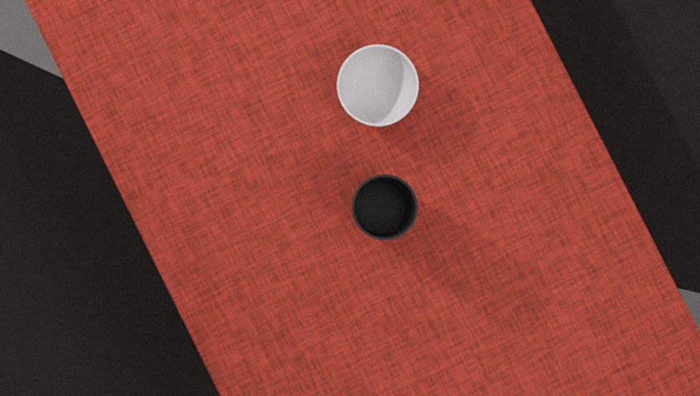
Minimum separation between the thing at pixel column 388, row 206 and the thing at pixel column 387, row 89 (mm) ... 68
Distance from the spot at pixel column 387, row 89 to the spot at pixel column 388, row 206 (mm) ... 165
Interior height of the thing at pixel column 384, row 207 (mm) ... 121
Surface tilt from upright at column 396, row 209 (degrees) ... 90
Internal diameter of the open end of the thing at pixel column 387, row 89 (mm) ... 103
